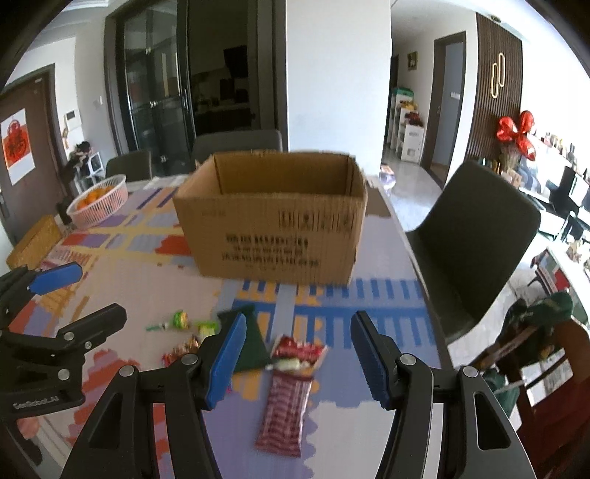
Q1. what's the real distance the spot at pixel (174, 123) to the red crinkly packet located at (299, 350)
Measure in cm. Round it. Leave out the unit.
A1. 186

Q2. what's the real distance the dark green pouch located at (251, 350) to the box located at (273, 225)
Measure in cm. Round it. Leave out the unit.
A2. 15

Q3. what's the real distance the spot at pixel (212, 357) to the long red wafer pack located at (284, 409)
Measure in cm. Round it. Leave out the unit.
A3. 17

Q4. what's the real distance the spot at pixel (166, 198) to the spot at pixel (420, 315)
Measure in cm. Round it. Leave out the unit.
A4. 69

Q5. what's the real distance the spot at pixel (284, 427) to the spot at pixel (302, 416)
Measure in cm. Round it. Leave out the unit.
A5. 2

